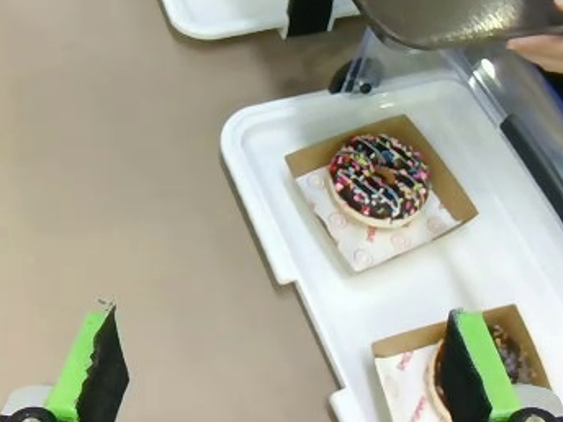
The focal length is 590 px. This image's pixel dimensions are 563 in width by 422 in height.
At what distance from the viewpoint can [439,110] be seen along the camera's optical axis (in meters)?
0.616

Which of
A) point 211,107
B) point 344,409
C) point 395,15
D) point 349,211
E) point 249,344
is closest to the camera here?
point 395,15

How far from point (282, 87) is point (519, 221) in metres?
0.284

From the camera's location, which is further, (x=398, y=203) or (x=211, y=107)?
(x=211, y=107)

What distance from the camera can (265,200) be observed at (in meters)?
0.518

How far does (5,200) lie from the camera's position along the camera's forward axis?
51.0 cm

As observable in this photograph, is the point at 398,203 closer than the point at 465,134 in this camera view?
Yes

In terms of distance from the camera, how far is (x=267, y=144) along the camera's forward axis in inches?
22.06

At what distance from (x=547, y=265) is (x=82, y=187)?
1.484 feet

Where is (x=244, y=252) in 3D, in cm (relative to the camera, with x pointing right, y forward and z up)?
(-3.2, 52.0, -3.7)

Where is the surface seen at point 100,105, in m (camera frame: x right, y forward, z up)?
(-0.184, 0.576, 0.105)

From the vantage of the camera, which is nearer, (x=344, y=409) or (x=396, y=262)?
(x=344, y=409)

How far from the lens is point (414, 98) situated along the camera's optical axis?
2.031ft

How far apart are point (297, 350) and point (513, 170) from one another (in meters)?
0.296

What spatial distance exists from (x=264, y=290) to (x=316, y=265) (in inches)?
1.97

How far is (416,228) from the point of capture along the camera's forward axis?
20.52 inches

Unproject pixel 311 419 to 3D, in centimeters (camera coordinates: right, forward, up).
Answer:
(2.4, 45.5, -16.7)

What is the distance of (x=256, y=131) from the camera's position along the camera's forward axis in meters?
0.562

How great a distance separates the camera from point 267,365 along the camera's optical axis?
47.2cm

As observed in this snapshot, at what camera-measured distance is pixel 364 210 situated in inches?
20.36

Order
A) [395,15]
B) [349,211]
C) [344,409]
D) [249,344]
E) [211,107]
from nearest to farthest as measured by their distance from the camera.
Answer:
[395,15]
[344,409]
[249,344]
[349,211]
[211,107]

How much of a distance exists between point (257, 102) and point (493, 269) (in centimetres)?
29.0

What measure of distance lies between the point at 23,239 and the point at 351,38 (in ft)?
1.403
